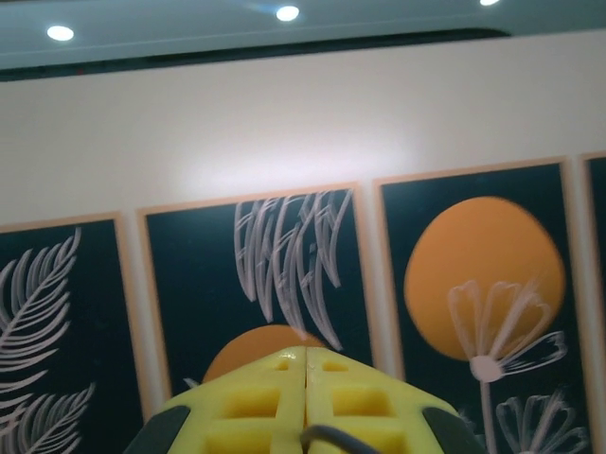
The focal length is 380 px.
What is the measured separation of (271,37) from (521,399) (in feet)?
8.81

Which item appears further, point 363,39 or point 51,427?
point 363,39

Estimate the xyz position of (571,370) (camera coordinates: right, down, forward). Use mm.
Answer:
(443, 232, 608)

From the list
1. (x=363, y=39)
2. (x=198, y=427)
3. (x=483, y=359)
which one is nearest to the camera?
(x=198, y=427)

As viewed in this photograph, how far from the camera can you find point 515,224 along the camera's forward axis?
59.4cm

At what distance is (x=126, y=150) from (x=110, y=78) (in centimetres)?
10.5

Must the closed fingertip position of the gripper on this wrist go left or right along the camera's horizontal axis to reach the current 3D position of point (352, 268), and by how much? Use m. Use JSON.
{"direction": "right", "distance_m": 0.076}

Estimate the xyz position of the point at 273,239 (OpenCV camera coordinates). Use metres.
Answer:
(-0.041, 0.016, 0.555)

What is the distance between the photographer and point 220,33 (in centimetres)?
252.2

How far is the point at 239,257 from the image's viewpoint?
1.804ft

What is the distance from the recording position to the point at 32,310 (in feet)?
1.71

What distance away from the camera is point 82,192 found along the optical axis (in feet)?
1.73

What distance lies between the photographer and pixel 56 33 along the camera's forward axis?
222.4 cm

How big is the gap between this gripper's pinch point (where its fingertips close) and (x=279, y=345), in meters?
0.49

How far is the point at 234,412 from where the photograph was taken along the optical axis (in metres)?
0.07

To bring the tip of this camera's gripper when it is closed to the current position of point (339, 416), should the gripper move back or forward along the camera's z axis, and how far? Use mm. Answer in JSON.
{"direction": "back", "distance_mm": 24}

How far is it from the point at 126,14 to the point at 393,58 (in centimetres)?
224.9

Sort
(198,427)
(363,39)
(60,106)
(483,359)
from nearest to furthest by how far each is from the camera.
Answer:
1. (198,427)
2. (60,106)
3. (483,359)
4. (363,39)

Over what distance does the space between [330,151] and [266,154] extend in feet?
0.32

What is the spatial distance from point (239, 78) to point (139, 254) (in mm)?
295

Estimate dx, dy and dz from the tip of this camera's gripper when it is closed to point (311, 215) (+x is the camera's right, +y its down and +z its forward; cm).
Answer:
(1.5, -5.5, 46.6)

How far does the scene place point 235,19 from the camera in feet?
7.98

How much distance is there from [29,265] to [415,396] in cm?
60.4

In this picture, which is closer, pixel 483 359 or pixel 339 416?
pixel 339 416

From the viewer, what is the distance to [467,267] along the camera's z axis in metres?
0.59

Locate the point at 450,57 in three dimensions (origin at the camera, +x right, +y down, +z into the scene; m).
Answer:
(0.232, -0.268, 0.578)

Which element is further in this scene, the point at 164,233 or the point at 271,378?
the point at 164,233
